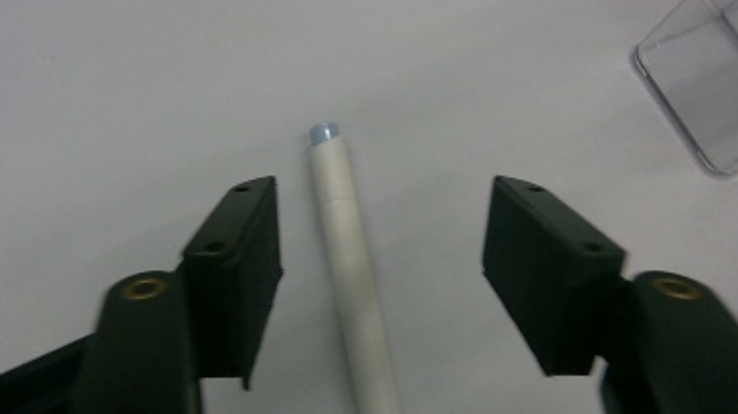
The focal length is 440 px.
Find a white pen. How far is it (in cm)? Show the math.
Location: (354, 291)
Edge pixels: (337, 303), (376, 295)
Apparent size = √((376 - 337)² + (303 - 295)²) = 40 px
Physical size ≈ 1.3 cm
Depth = focal length · physical size / apparent size = 440 · 1.3 / 40 = 14.3 cm
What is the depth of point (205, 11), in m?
0.177
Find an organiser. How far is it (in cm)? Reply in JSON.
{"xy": [722, 87], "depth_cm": 17.0}
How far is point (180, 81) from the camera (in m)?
0.170
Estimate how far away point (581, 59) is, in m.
0.173
